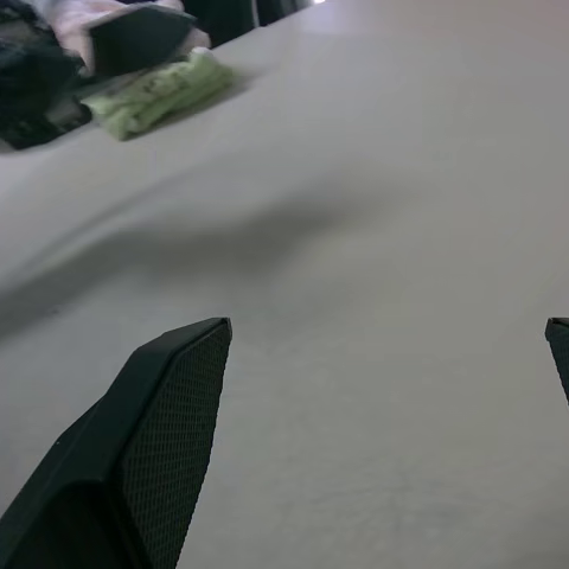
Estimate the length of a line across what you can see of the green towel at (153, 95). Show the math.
True span ≈ 14.4 cm
Opposite edges: (99, 123), (220, 63)
Apparent span = √((220 − 99)² + (123 − 63)²) = 135 px
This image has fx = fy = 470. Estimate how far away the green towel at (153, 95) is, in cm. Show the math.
Depth = focal length × true span ÷ apparent span = 470 × 14.4 ÷ 135 = 50.1 cm
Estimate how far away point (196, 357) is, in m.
0.081
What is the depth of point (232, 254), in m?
0.291
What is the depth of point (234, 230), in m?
0.309
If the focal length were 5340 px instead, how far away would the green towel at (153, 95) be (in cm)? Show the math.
Depth = focal length × true span ÷ apparent span = 5340 × 14.4 ÷ 135 = 569.6 cm
